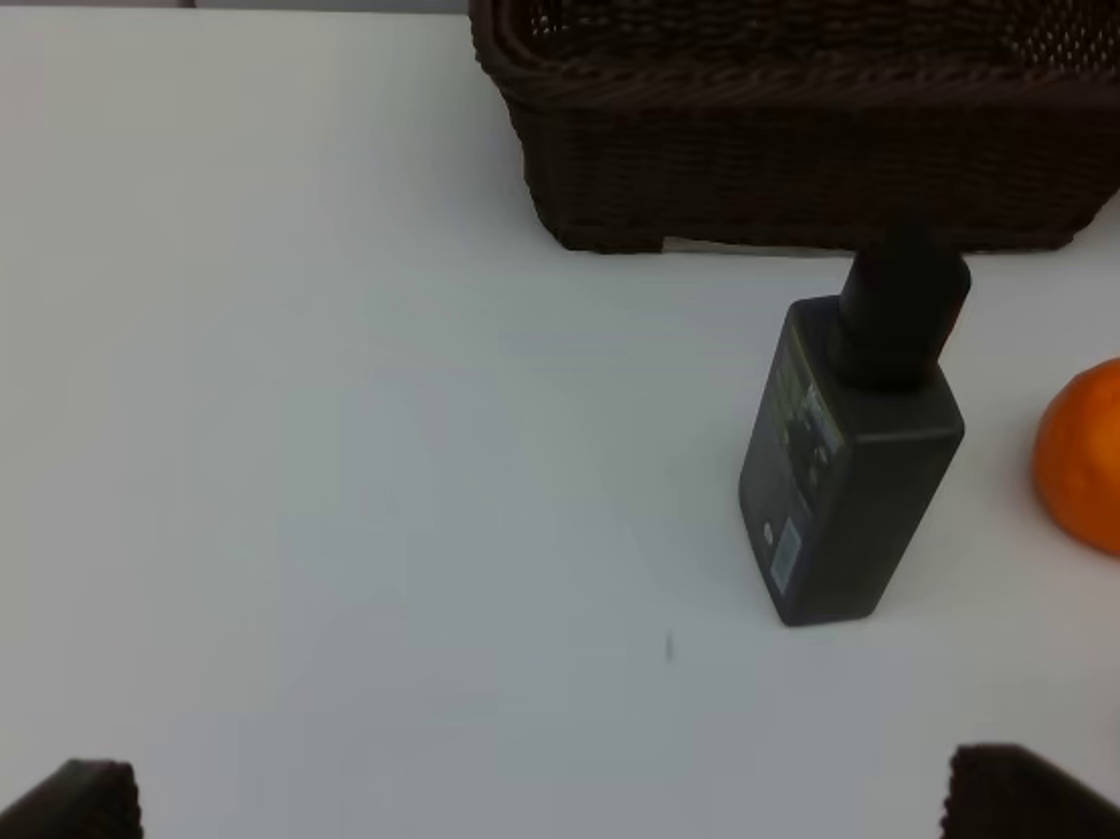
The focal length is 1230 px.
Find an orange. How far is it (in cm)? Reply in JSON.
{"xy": [1088, 459], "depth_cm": 43.8}
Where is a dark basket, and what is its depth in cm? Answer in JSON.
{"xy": [742, 122], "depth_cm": 47.3}
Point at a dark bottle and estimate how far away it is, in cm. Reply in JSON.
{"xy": [858, 429], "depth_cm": 35.7}
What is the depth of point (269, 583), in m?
0.443
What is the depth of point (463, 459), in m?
0.483
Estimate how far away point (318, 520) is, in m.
0.461
